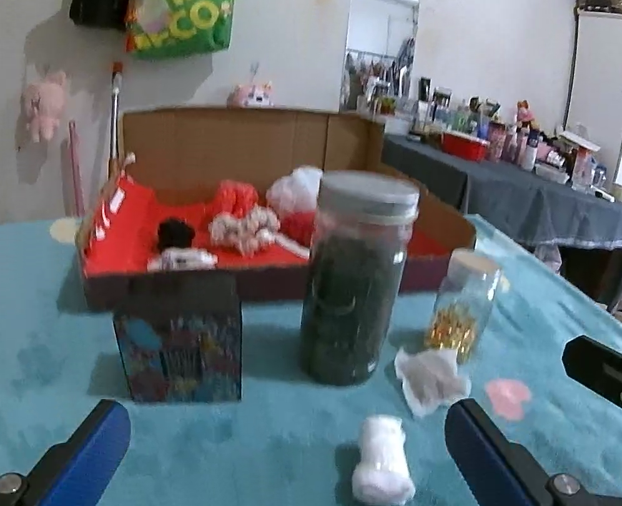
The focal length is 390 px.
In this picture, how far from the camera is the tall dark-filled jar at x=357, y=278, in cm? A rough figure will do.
approx. 21 centimeters

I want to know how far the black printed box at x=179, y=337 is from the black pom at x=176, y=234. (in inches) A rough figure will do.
approx. 8 inches

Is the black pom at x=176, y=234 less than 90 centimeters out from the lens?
yes

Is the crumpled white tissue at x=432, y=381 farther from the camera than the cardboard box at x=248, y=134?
no

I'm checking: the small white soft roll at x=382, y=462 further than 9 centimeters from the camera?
yes

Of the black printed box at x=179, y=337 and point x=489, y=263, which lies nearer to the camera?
the black printed box at x=179, y=337

